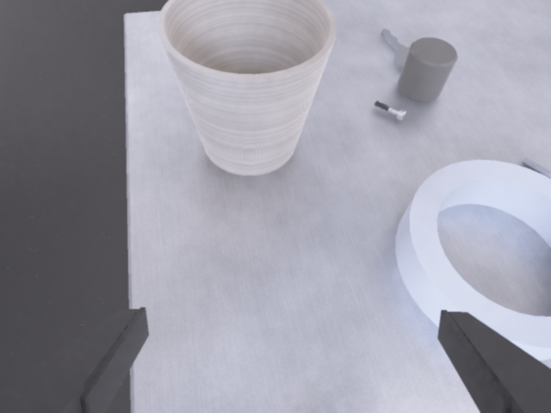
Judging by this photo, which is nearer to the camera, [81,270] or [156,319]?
[156,319]

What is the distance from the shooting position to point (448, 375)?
18.1 centimetres

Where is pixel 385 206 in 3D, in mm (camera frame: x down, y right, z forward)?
(0, 64, 232)

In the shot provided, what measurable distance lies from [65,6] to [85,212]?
1204 mm

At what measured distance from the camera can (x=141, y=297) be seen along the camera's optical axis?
0.195m

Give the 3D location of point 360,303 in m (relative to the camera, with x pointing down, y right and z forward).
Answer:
(0.048, 0.042, 0.198)

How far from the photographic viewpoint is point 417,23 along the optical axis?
34.0cm

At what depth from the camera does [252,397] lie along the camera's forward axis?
17.2 centimetres

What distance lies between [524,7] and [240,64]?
291 millimetres

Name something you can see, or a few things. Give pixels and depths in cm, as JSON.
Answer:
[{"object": "cup", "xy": [248, 42], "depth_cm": 23.6}, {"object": "key", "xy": [397, 47], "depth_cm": 31.4}, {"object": "bolt", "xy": [392, 110], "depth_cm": 27.1}, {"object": "cylinder", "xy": [427, 69], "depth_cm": 26.1}]

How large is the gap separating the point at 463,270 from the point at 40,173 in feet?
4.656

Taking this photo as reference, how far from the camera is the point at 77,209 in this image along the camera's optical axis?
1.243 m

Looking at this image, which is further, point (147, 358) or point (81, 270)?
point (81, 270)

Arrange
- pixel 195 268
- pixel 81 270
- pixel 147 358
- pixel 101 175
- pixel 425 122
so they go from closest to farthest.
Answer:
1. pixel 147 358
2. pixel 195 268
3. pixel 425 122
4. pixel 81 270
5. pixel 101 175

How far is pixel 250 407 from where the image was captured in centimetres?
17.0

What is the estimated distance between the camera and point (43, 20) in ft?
5.879

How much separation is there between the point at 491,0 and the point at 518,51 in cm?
7.7

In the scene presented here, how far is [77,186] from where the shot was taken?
1.293m
